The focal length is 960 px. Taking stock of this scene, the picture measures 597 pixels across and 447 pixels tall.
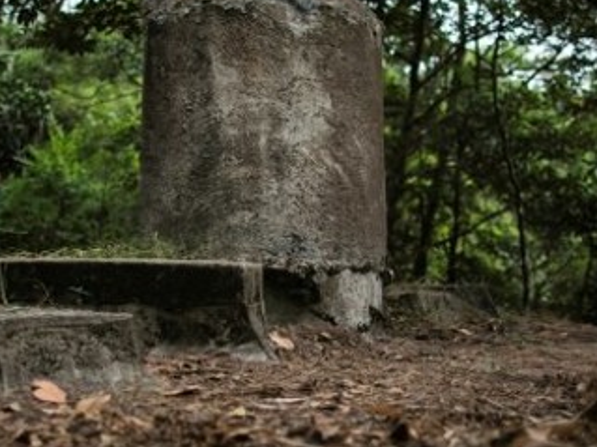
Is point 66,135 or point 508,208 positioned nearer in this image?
point 508,208

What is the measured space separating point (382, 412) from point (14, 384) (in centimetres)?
93

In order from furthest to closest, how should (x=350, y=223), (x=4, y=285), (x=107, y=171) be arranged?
1. (x=107, y=171)
2. (x=350, y=223)
3. (x=4, y=285)

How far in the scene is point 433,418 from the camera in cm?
237

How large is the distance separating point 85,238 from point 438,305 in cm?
319

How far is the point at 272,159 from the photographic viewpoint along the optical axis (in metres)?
3.82

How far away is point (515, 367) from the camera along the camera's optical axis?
135 inches

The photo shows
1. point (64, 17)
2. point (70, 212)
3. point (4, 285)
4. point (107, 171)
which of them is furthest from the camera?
point (107, 171)

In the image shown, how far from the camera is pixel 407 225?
8.86m

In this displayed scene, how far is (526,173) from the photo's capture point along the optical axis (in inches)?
314

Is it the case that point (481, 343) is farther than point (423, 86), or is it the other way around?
point (423, 86)

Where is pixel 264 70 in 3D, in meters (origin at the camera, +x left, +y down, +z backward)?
(0.14, -0.62, -3.86)

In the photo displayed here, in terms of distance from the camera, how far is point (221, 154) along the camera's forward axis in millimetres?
3845

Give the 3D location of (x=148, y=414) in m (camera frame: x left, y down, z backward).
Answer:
(0.37, 0.46, -2.37)

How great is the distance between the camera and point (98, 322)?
2702mm

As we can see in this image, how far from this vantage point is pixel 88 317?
2724 mm

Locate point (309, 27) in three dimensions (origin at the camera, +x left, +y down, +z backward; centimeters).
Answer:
(-5, -81, -393)

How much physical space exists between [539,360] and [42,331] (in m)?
1.98

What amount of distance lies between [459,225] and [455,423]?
6228 mm

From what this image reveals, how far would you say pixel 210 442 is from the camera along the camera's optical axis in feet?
7.00

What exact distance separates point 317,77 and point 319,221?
1.93 feet

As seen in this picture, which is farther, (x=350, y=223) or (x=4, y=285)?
(x=350, y=223)

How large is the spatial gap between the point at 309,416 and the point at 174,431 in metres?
0.37
